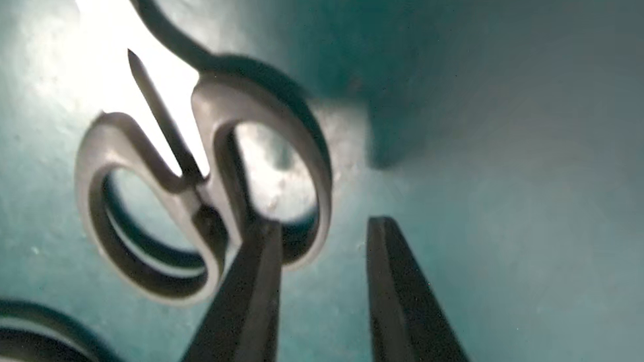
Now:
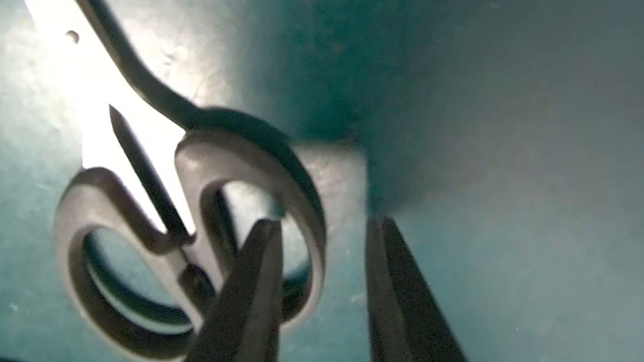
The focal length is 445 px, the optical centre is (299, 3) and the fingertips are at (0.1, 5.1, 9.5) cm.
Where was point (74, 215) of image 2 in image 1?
[95, 154]
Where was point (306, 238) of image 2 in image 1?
[314, 183]
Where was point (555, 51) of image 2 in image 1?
[551, 0]
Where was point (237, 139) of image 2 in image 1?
[248, 83]
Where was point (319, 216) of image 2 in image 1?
[326, 162]
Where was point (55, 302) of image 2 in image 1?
[74, 245]
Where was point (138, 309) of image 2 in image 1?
[153, 253]
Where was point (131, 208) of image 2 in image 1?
[148, 149]
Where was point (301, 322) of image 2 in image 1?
[307, 266]
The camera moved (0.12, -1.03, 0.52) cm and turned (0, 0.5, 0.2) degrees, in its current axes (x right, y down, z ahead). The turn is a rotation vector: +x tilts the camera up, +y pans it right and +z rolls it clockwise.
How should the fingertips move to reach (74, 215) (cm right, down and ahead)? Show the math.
Same point in image 1: (95, 154)
Lens distortion: small
Corrected for the turn = (95, 154) rotated by (0, -0.5, -0.2) degrees = (91, 155)
Parallax in y = 155 - 215 = -60 px
Pixels from centre = 155 - 3 = 152 px
Depth = (focal length × move down - pixels from centre × move ahead) / parallax = (445 × (-1.03) - 152 × 0.52) / (-60) = (-458.35 - 79.04) / (-60) = -537.39 / (-60) = 9.0 cm
Right of the camera ≈ -4.5 cm
Down from the camera ≈ 4.0 cm
Offset = (right, down, depth) - fingertips = (-4.5, 4.0, 9.0) - (0.1, 5.1, 9.5) = (-4.6, -1.1, -0.5) cm
Would the fingertips close on that exact spot? maybe
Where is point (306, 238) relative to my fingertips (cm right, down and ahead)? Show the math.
Same point in image 1: (314, 183)
Lens distortion: small
Corrected for the turn = (314, 183) rotated by (0, -0.5, -0.2) degrees = (311, 183)
Parallax in y = 183 - 238 = -55 px
Pixels from centre = 183 - 3 = 180 px
Depth = (focal length × move down - pixels from centre × move ahead) / parallax = (445 × (-1.03) - 180 × 0.52) / (-55) = (-458.35 - 93.6) / (-55) = -551.95 / (-55) = 10.0 cm
Right of the camera ≈ 0.2 cm
Down from the camera ≈ 4.9 cm
Offset = (right, down, depth) - fingertips = (0.2, 4.9, 10.0) - (0.1, 5.1, 9.5) = (0.1, -0.2, 0.5) cm
Would the fingertips close on that exact spot? yes
